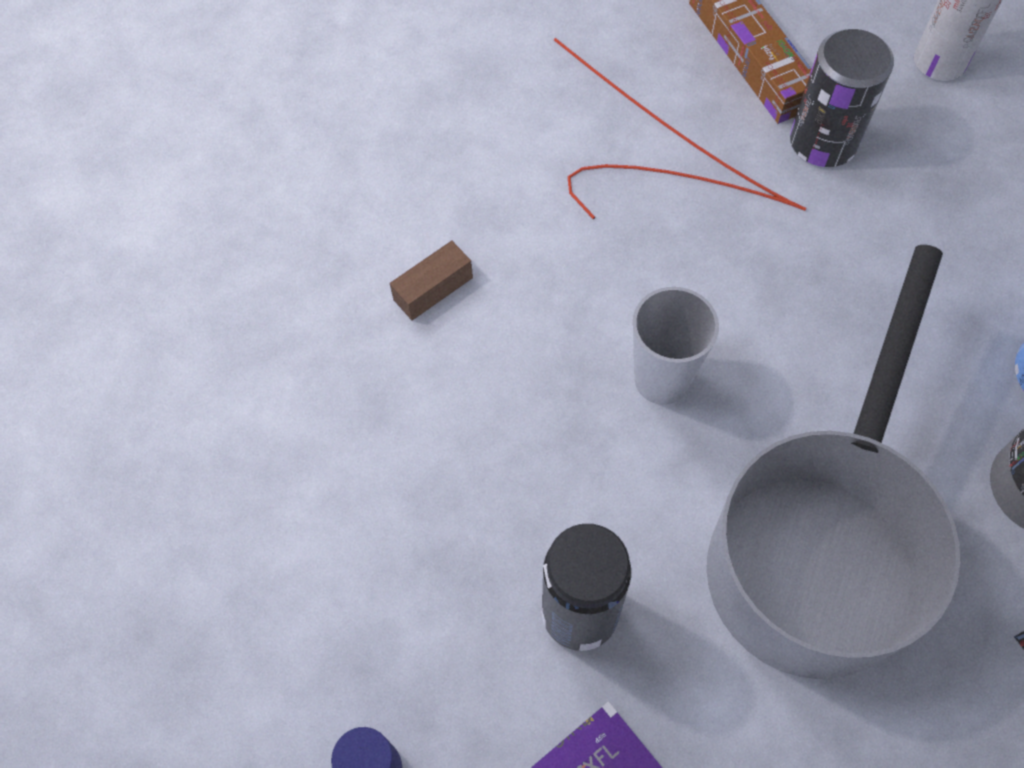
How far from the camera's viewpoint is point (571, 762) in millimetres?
793

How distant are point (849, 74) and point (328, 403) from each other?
0.533m

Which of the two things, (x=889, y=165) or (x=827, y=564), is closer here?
(x=827, y=564)

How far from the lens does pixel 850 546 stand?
2.846ft

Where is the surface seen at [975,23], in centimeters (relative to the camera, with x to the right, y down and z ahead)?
(43.2, -33.6, 100.1)

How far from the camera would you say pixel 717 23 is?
3.562ft

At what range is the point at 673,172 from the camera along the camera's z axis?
1030 millimetres

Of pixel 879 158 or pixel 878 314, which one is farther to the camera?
pixel 879 158

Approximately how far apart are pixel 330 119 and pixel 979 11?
62.1 cm

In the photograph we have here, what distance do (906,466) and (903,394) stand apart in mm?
142

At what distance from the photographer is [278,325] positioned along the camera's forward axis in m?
0.969

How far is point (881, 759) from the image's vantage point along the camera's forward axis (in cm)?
80.1

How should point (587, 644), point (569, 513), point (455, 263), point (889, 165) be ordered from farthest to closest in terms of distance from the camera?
point (889, 165) > point (455, 263) > point (569, 513) > point (587, 644)

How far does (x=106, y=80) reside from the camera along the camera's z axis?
109.5 centimetres

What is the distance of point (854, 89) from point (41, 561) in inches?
31.15

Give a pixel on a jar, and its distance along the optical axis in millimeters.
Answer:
(584,586), 714 millimeters

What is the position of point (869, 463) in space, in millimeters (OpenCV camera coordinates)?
(278, 62, 834)

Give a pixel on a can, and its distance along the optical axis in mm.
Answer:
(840, 97), 942 mm

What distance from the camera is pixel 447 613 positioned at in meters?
0.854
